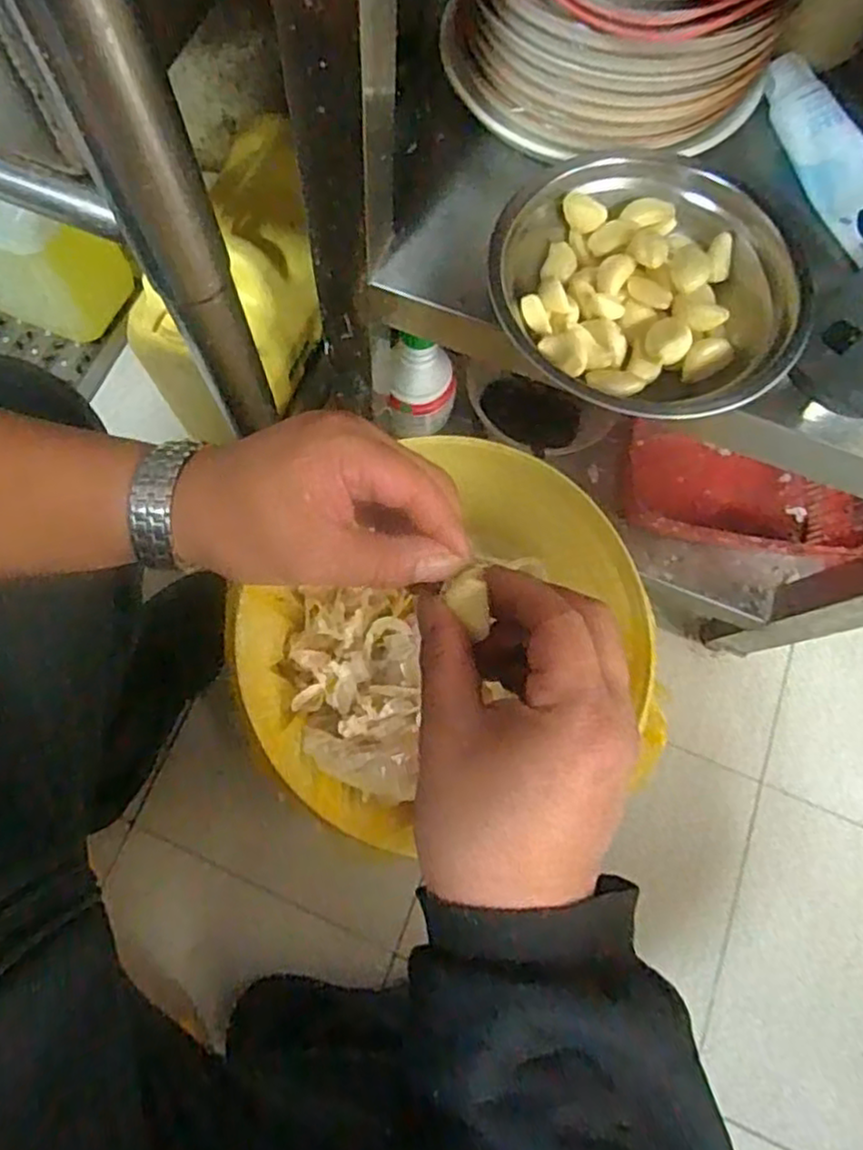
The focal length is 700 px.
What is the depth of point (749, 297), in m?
0.359
